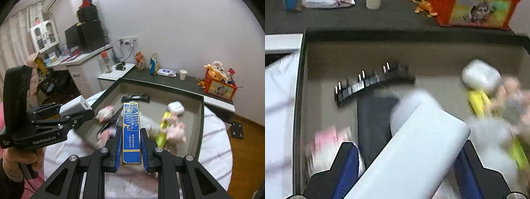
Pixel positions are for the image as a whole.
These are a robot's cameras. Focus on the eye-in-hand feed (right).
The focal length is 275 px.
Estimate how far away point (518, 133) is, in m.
0.244
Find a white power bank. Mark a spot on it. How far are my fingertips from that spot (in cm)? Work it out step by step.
Where the fingertips would meet: at (402, 149), depth ≈ 13.1 cm
White power bank: at (405, 173), depth ≈ 8.2 cm
Ahead = object depth - fingertip depth = 8.2 - 13.1 = -4.9 cm
Right of the fingertips ≈ 0.1 cm
Down from the fingertips ≈ -0.5 cm
Straight-line distance = sqrt(ahead^2 + right^2 + down^2) = sqrt((-4.9)^2 + 0.1^2 + (-0.5)^2) = 4.9 cm
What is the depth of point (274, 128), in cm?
24.0
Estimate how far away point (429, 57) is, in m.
0.325
